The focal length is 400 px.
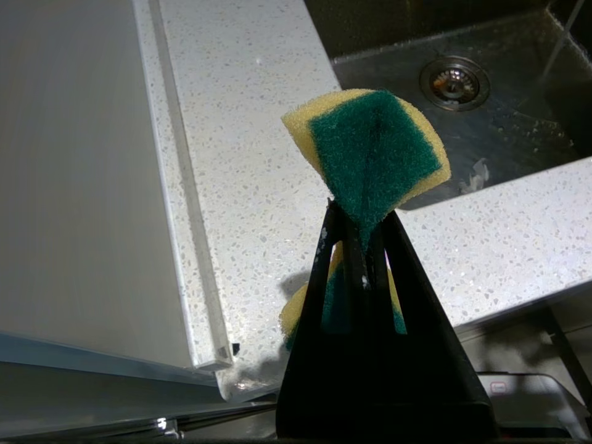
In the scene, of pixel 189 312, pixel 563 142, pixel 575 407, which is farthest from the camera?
pixel 575 407

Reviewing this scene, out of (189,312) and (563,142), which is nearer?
(189,312)

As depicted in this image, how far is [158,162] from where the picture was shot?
283 millimetres

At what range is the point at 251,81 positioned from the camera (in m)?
0.36

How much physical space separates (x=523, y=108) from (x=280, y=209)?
1.642ft

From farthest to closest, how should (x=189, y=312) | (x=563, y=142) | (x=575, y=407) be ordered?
(x=575, y=407) > (x=563, y=142) > (x=189, y=312)

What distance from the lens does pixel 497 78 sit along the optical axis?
0.63 m

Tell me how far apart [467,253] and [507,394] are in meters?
0.71

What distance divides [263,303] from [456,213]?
0.16 m

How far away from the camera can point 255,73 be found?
0.37 meters

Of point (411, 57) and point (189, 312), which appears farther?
point (411, 57)

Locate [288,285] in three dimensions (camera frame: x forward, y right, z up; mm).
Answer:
(278, -5, -44)

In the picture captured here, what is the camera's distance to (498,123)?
1.952 feet

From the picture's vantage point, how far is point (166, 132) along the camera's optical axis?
0.966 ft

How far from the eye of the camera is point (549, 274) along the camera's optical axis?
0.868 feet

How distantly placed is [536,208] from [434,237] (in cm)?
8.5

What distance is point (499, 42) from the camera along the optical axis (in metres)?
0.67

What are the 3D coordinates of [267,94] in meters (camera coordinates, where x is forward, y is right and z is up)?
(0.357, -0.024, 0.112)

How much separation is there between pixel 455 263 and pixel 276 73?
22.8cm

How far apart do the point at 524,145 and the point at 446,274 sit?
41.1cm

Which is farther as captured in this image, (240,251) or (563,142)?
(563,142)

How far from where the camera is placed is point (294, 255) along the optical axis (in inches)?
11.33

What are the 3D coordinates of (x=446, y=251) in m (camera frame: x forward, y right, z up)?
(0.278, 0.107, -0.021)
